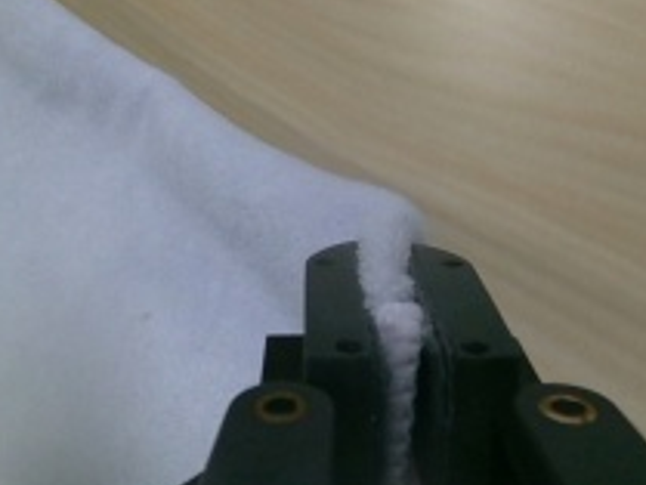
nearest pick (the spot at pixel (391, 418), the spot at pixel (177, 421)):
spot at pixel (391, 418)
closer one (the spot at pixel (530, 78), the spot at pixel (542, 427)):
spot at pixel (542, 427)
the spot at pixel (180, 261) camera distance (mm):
188
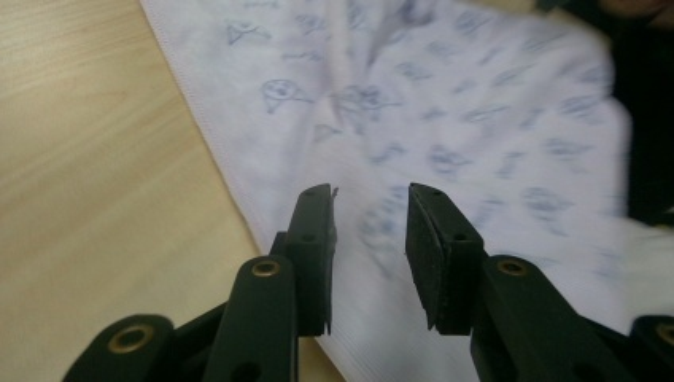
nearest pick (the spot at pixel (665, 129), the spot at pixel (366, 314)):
spot at pixel (366, 314)
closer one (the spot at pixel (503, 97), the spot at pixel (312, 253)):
spot at pixel (312, 253)
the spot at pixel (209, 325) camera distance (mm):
67
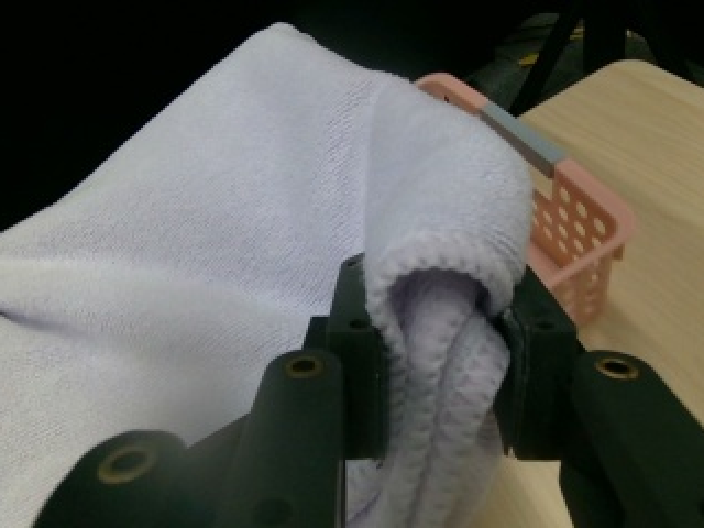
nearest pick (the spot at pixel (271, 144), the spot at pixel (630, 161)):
spot at pixel (271, 144)
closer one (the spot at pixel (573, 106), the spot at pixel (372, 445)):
spot at pixel (372, 445)
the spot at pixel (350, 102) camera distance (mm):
153
